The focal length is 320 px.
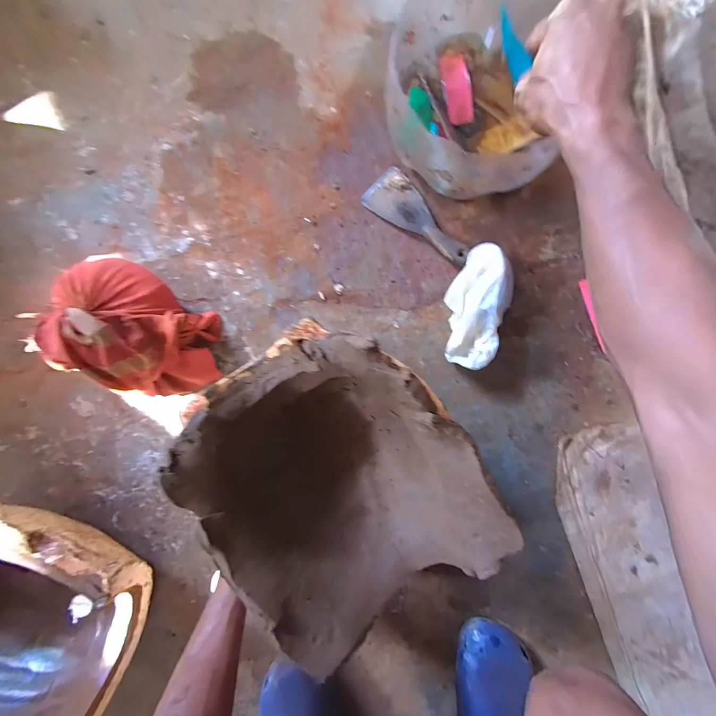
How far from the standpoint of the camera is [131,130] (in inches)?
19.12

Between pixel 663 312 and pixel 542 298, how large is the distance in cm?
24.6

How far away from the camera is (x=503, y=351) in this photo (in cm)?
48.0

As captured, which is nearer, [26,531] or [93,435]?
[26,531]

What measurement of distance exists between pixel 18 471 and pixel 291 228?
0.583 m

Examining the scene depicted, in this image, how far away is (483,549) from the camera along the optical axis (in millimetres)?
333

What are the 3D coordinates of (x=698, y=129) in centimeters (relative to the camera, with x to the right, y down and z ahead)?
(47.0, -31.5, 43.8)

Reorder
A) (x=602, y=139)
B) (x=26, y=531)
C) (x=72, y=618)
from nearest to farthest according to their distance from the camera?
(x=602, y=139) → (x=26, y=531) → (x=72, y=618)

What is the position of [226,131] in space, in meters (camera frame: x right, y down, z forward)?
(-0.202, -0.347, 0.485)

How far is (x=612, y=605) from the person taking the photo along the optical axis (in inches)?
18.47

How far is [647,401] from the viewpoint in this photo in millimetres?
246

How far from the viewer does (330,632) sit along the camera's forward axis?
0.347 m

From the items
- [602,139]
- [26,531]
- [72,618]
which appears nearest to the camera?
[602,139]

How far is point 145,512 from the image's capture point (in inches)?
19.72

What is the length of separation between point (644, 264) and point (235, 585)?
1.528 feet

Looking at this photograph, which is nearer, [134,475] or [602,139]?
[602,139]

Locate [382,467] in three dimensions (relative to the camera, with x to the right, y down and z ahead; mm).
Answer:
(35, 154, 448)

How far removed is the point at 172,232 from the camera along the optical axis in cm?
48.9

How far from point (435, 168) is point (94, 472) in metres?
0.672

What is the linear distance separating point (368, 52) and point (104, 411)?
682 mm

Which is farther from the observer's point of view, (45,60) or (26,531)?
(45,60)

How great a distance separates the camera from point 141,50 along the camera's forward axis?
0.486 m

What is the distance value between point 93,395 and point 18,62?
1.700ft
